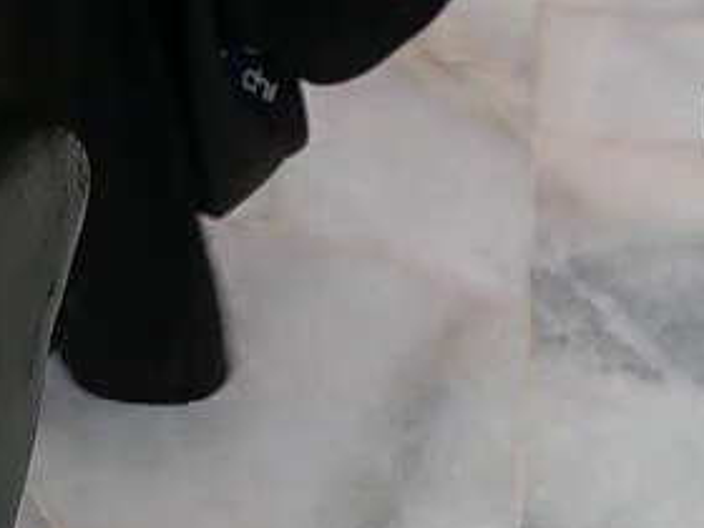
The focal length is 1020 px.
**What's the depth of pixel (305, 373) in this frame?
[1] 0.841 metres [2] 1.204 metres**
[1] 0.841 metres

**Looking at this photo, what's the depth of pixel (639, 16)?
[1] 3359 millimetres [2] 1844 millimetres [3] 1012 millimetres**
[3] 1012 millimetres

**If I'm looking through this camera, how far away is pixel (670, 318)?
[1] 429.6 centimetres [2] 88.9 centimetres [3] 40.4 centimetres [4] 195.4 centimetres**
[2] 88.9 centimetres

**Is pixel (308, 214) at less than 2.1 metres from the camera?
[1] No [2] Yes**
[2] Yes

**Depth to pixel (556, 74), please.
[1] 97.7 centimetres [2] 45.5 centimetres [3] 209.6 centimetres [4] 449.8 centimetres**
[1] 97.7 centimetres

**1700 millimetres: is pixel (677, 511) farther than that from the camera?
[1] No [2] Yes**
[1] No

